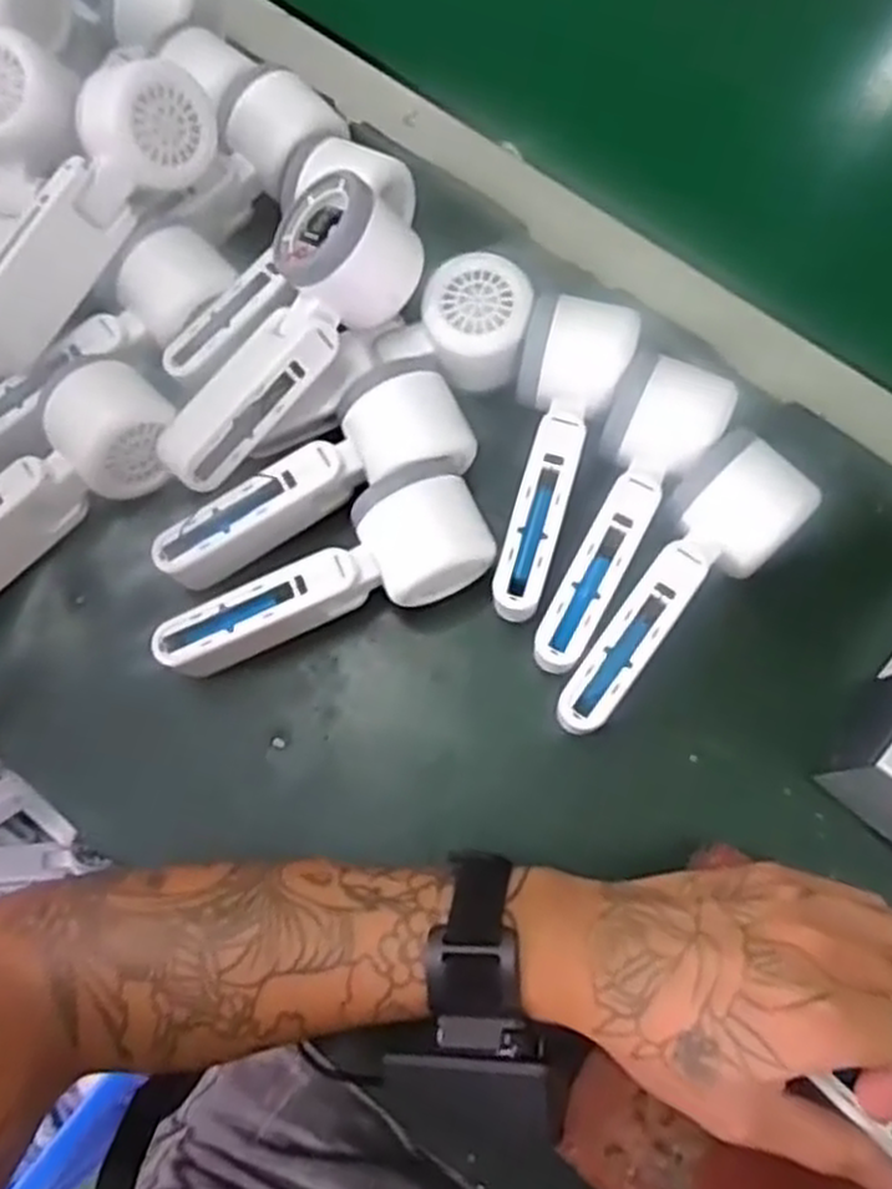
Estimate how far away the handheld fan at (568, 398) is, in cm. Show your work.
Endpoints: (603, 302), (512, 623)
Real size ~ 16.9 cm
Size in pixels = sqrt((603 - 512)**2 + (623 - 302)**2) = 334 px
Focal length ~ 890 px
Distance = focal length * real size / size in pixels = 890 * 16.9 / 334 = 45.0 cm
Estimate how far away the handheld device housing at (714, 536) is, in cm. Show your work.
Endpoints: (556, 718), (803, 473)
Real size ~ 16.9 cm
Size in pixels = sqrt((803 - 556)**2 + (718 - 473)**2) = 348 px
Distance = focal length * real size / size in pixels = 890 * 16.9 / 348 = 43.2 cm
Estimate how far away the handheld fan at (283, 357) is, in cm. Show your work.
Endpoints: (160, 460), (402, 218)
Real size ~ 16.4 cm
Size in pixels = sqrt((402 - 160)**2 + (460 - 218)**2) = 342 px
Distance = focal length * real size / size in pixels = 890 * 16.4 / 342 = 42.7 cm
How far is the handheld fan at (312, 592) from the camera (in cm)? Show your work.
Endpoints: (163, 666), (475, 502)
Real size ~ 17.5 cm
Size in pixels = sqrt((475 - 163)**2 + (666 - 502)**2) = 352 px
Distance = focal length * real size / size in pixels = 890 * 17.5 / 352 = 44.2 cm
